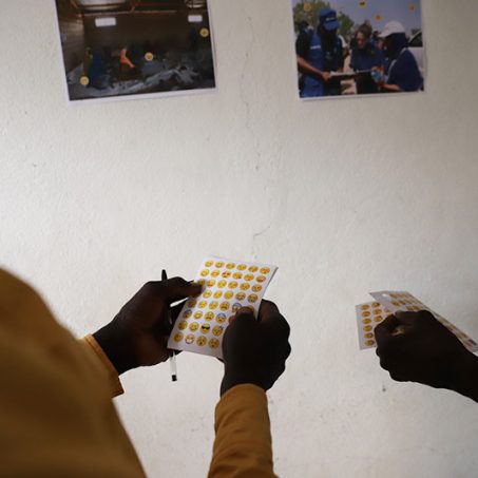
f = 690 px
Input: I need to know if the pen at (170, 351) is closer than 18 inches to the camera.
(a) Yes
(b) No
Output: (b)
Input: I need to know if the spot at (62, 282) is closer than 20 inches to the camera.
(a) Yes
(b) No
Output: (b)
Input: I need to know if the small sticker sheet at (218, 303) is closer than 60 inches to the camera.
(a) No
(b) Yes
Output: (b)
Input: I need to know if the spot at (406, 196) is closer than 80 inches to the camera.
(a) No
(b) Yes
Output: (b)
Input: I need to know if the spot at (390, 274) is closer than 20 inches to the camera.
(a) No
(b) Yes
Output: (a)
